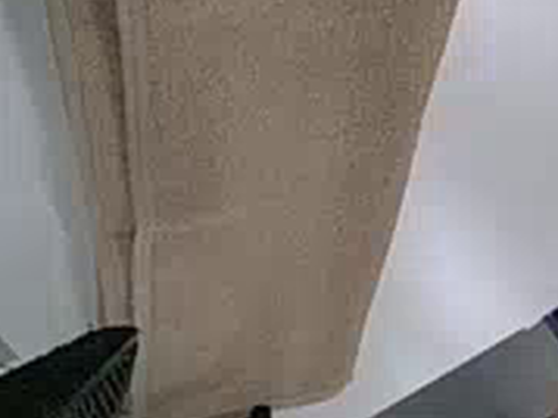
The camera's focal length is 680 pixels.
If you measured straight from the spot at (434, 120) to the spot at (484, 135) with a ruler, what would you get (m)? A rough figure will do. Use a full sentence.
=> A straight line from the spot at (434, 120) to the spot at (484, 135) would be 0.06 m long.
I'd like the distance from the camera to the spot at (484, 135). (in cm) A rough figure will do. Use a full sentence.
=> Relative to the camera, the spot at (484, 135) sits at a depth of 46 cm.
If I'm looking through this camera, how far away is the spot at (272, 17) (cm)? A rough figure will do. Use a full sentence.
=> The distance from the camera to the spot at (272, 17) is 29 cm.
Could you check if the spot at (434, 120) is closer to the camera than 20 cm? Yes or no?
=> no
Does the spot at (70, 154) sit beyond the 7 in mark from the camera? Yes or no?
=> yes
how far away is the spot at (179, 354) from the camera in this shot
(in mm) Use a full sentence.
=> The spot at (179, 354) lies at roughly 455 mm from the camera.
